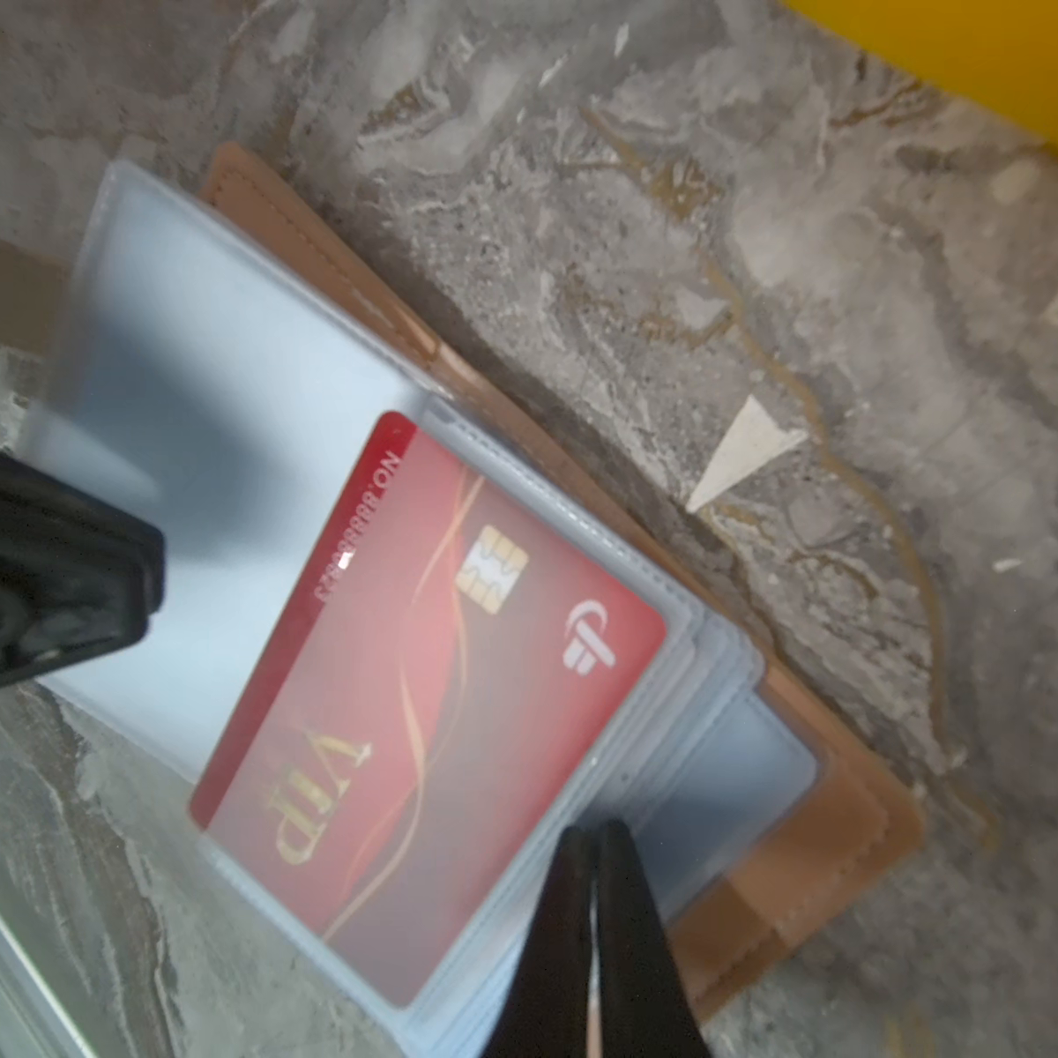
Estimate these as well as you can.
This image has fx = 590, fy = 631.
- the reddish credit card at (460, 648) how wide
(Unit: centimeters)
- I'd say 5.3 cm.
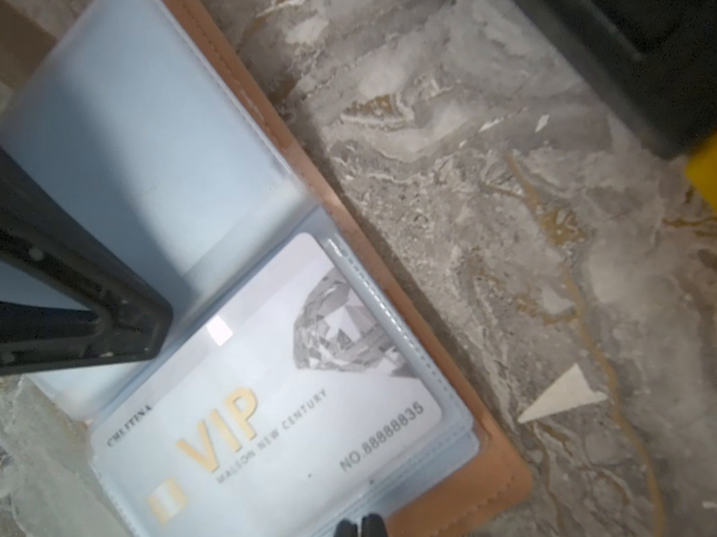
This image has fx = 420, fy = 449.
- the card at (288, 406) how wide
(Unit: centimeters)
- I'd say 5.5 cm.
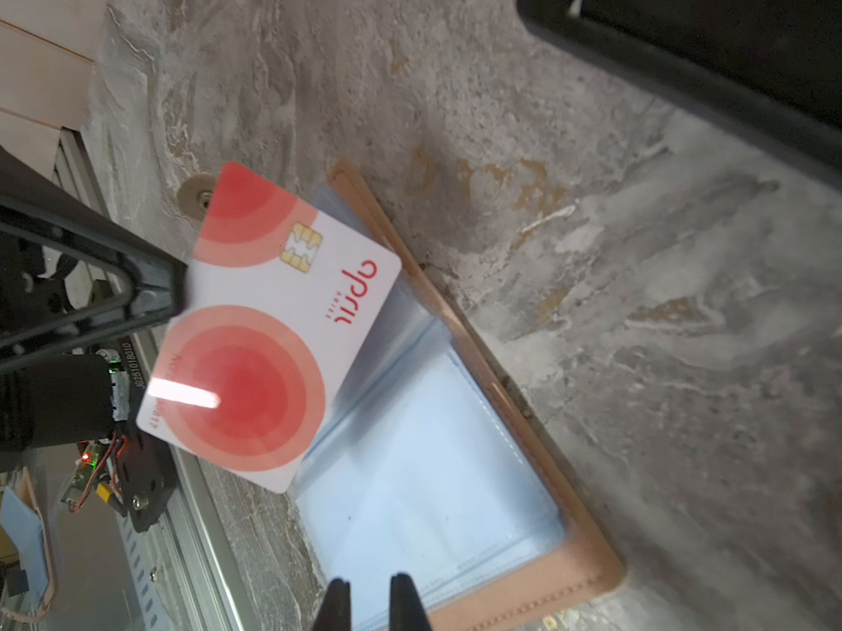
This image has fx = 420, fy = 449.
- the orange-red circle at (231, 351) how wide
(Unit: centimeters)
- I'd say 4.8 cm.
